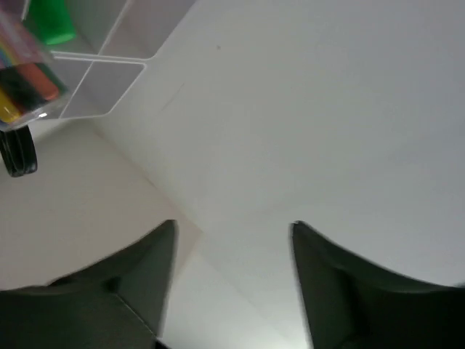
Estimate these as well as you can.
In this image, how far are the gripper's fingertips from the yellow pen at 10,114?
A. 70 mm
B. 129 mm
B

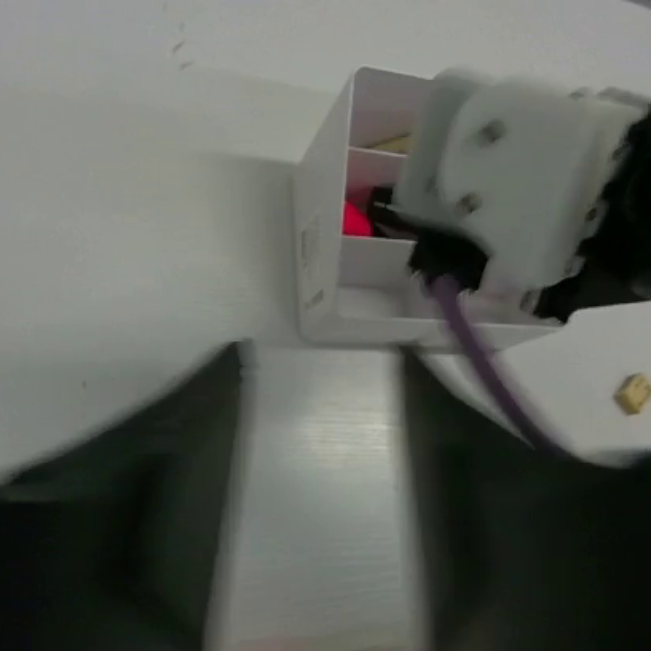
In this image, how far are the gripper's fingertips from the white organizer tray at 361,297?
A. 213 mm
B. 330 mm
B

